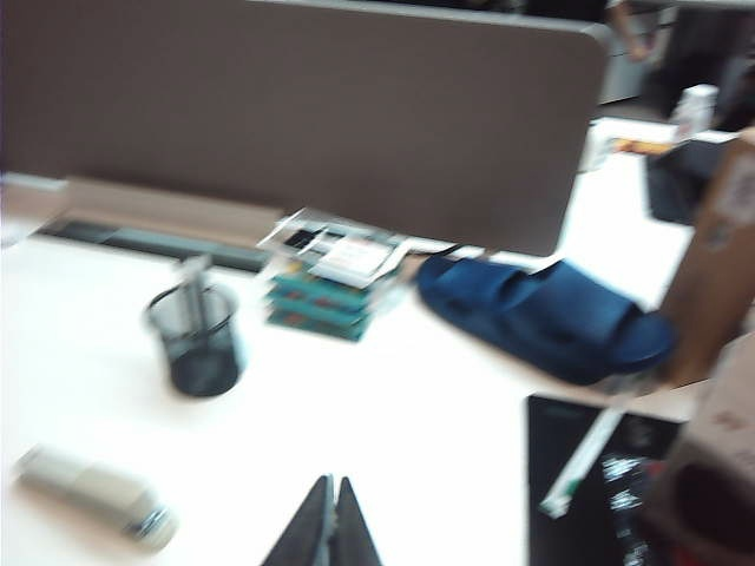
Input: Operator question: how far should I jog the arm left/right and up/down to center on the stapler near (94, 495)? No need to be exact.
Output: Shift 231 millimeters to the left and 297 millimeters down.
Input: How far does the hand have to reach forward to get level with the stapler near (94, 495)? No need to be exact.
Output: I'd say 216 millimeters.
